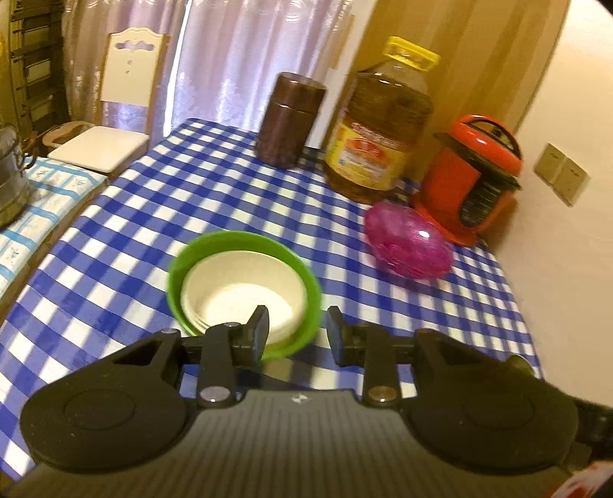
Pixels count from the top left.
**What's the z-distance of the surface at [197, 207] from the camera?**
43.2 cm

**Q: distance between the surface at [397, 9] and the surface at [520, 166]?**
44.9 cm

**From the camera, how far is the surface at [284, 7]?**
107.9 cm

